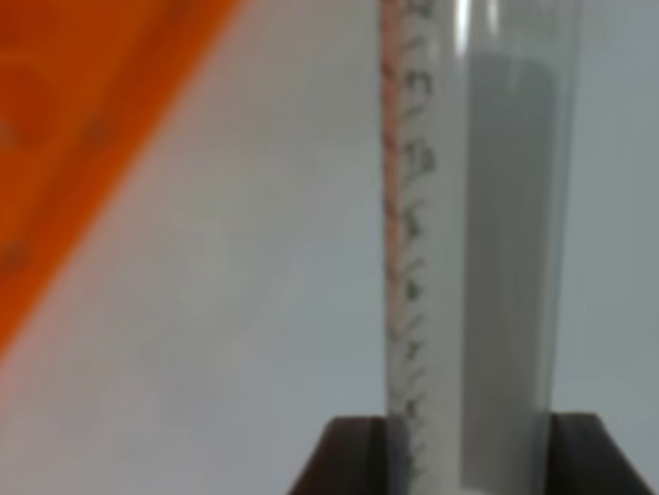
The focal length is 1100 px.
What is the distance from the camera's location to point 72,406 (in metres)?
0.276

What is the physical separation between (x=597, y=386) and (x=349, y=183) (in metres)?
0.078

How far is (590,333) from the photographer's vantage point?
264mm

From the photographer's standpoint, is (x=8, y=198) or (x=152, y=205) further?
(x=152, y=205)

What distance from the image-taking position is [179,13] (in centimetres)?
25.9

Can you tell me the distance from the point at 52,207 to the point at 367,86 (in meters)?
0.079

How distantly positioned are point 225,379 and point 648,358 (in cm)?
10.3

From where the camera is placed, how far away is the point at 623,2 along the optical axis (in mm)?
260

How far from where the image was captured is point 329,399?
27.0 centimetres

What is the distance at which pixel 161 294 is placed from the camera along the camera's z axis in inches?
10.77

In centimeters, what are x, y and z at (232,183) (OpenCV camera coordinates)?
(-2.4, -1.6, 27.1)

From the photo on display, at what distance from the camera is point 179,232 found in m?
0.273

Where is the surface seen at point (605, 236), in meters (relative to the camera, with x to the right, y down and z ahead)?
(0.067, -0.003, 0.263)

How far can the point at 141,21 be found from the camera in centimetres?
22.2

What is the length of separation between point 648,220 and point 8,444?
165 mm

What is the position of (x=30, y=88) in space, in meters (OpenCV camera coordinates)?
(-0.058, -0.031, 0.222)

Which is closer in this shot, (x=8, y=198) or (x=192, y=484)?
(x=8, y=198)

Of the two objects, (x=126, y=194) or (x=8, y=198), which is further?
(x=126, y=194)

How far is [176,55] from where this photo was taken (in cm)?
26.3

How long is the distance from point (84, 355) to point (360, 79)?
0.095m

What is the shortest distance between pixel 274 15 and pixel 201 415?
0.099 metres
